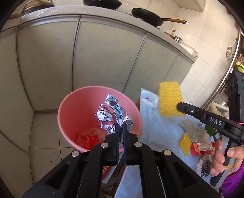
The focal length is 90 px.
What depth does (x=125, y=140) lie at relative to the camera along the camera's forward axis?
3.35 inches

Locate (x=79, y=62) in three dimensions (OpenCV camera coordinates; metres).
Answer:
(-0.239, -0.235, 0.461)

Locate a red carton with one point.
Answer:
(201, 148)

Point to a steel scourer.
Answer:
[205,168]

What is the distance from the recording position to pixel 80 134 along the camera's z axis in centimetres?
35.1

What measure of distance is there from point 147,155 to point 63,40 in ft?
1.793

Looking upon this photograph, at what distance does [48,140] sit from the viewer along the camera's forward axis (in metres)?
0.494

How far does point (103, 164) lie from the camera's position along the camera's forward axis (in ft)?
0.199

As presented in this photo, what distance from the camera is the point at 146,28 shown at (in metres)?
0.408

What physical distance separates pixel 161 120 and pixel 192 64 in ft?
3.288

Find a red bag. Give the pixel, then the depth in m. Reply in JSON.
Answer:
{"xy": [87, 138], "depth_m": 0.355}

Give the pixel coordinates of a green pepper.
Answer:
(211, 132)

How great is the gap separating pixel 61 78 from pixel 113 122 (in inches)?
21.02

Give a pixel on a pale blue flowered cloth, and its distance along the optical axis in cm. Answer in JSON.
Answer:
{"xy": [158, 129], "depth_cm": 26.5}

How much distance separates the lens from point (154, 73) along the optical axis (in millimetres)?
737

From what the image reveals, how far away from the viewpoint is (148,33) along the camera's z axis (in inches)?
17.55

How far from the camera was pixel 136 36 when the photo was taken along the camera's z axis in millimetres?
451

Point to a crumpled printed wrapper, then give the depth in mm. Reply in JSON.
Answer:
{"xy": [112, 113], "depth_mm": 136}

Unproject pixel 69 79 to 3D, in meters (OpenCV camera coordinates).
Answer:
(-0.323, -0.148, 0.512)

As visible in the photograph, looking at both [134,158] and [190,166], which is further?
[190,166]

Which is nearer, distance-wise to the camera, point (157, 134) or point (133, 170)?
point (133, 170)

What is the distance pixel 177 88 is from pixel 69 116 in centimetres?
29.9
